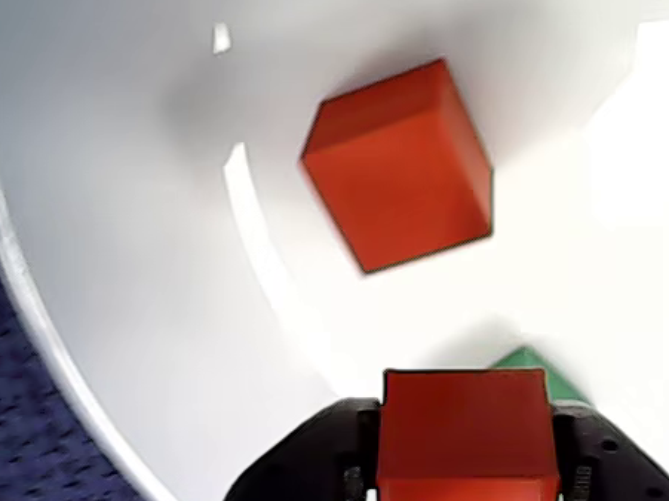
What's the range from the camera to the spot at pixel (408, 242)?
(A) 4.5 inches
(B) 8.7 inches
A
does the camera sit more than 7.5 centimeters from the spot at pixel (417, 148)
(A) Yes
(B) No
A
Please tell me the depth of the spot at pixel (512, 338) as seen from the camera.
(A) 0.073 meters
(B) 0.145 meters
B
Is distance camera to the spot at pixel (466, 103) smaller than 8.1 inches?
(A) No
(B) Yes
B
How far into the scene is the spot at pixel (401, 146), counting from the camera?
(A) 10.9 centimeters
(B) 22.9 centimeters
A
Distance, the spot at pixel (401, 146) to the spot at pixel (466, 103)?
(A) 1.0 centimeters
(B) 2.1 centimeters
B
